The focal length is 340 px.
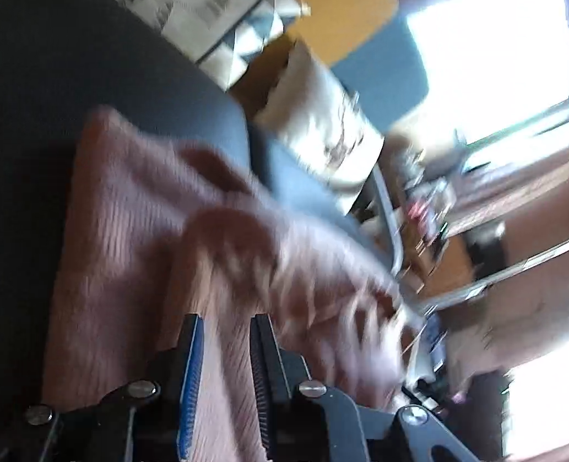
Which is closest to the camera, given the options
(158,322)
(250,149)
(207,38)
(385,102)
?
(158,322)

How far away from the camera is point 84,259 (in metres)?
0.117

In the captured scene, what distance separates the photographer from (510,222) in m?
2.497

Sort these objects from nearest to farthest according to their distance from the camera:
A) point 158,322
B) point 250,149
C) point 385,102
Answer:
point 158,322
point 250,149
point 385,102

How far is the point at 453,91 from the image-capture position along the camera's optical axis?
1388mm

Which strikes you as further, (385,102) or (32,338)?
(385,102)

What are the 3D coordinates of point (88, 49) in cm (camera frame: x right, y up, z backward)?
(-13.1, 13.0, -18.3)

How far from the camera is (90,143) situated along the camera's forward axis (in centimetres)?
13.5

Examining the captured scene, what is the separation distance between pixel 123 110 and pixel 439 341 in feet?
6.662

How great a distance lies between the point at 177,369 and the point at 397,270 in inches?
38.65

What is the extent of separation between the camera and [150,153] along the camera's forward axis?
6.21 inches

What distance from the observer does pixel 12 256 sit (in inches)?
4.16

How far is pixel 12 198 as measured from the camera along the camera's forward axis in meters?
0.113

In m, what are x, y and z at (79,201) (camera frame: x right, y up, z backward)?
(-0.088, 0.013, -0.126)

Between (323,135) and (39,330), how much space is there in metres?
0.827

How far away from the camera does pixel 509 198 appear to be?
5.598 feet

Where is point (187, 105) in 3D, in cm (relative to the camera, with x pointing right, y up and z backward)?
(-8.1, 10.8, -26.8)

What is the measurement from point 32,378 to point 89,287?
46 millimetres

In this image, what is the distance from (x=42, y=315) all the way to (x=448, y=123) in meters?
1.852

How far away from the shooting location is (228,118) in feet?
1.062

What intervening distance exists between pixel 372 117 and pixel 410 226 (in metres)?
0.528

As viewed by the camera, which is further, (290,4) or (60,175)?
(290,4)

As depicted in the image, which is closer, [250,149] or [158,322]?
[158,322]
